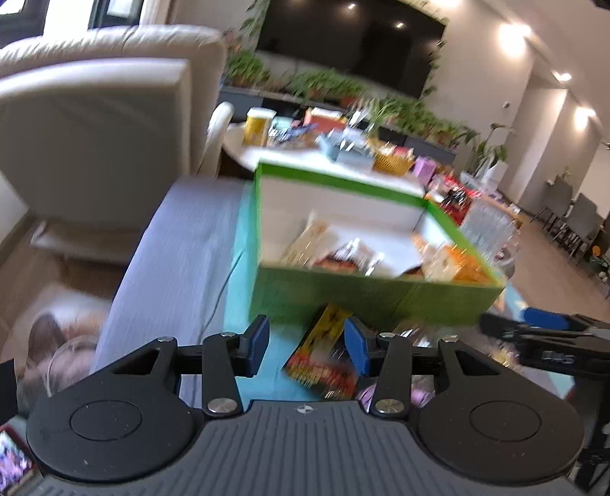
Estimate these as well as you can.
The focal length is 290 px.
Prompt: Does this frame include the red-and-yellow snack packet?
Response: yes

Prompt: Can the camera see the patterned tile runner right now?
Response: no

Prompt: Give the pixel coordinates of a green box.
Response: x=374, y=296

